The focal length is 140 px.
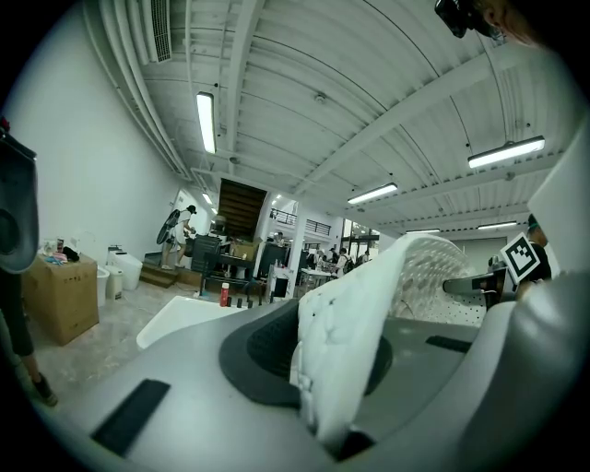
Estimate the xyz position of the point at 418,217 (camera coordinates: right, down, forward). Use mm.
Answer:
(3650, -522, 3367)

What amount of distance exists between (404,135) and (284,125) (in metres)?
1.61

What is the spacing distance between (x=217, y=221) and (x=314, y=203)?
2860mm

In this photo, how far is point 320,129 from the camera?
5.341 ft

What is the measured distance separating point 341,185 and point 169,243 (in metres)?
3.90

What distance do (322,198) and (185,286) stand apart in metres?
3.95

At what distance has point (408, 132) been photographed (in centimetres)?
121.7

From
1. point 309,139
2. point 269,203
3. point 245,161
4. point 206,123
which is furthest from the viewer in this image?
point 269,203

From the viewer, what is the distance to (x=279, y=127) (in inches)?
67.08

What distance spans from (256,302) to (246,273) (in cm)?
84.5

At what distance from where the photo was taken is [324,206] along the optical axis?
399.5cm

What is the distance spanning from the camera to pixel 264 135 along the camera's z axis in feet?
6.18

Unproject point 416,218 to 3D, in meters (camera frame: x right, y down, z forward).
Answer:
(3.697, -0.483, 3.531)

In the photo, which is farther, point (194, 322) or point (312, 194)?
point (312, 194)

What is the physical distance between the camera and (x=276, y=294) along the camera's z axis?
2760 millimetres

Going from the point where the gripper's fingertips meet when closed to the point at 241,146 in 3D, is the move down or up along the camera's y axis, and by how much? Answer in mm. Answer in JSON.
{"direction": "up", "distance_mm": 1661}

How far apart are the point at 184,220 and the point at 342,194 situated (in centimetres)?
367.6

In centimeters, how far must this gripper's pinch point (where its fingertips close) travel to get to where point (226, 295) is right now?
125.3

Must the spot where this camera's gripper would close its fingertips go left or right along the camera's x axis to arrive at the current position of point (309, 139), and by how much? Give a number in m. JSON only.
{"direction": "right", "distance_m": 0.179}

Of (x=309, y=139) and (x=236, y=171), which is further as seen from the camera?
(x=236, y=171)

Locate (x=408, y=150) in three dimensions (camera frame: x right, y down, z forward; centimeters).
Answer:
(159.2, -119.5, 148.4)

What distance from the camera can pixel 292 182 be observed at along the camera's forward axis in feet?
10.61

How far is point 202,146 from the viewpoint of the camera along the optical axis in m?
2.18

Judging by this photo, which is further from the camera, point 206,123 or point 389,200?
point 389,200

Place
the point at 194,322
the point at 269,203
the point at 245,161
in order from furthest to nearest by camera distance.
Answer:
the point at 269,203 → the point at 245,161 → the point at 194,322

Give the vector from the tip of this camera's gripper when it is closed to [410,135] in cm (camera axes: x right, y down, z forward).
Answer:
(143.3, -131.6, 113.0)

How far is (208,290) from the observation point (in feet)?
8.19
